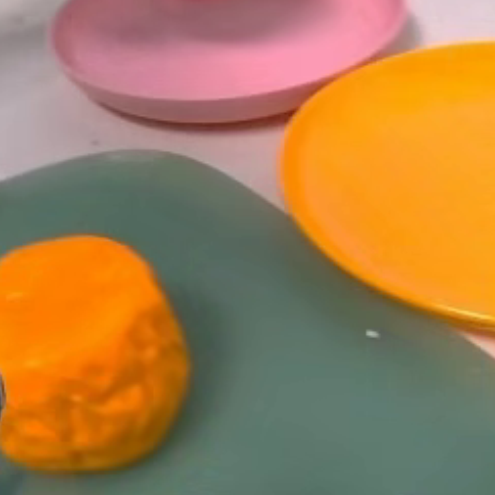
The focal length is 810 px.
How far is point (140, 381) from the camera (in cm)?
22.8
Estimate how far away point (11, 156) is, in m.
0.403
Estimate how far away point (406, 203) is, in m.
0.334
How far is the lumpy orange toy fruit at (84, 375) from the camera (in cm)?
24.4
